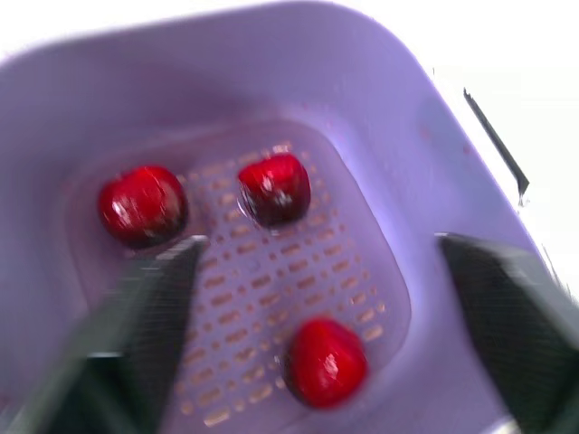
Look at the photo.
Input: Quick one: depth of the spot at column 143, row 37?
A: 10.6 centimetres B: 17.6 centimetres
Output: A: 10.6 centimetres
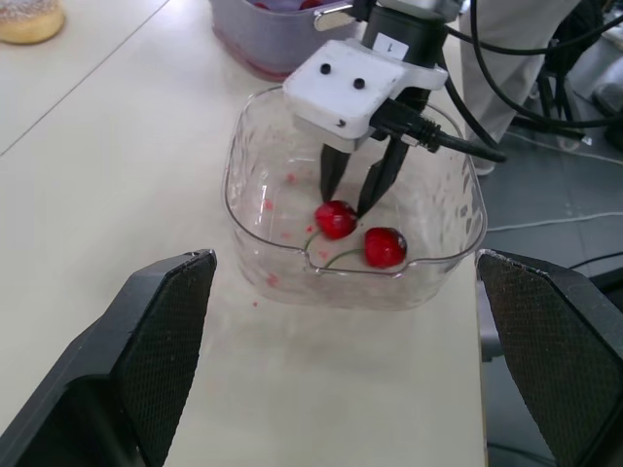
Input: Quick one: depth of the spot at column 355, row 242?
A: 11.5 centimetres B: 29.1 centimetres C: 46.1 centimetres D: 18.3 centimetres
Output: B: 29.1 centimetres
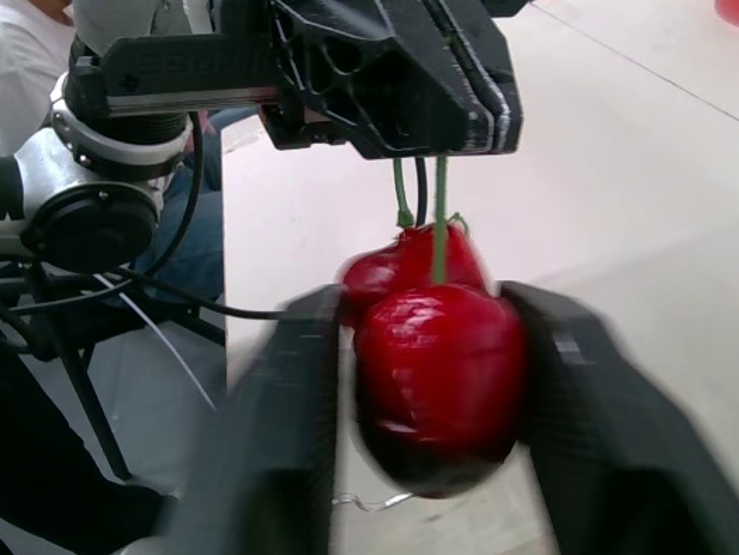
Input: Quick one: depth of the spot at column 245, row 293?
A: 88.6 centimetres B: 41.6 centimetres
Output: B: 41.6 centimetres
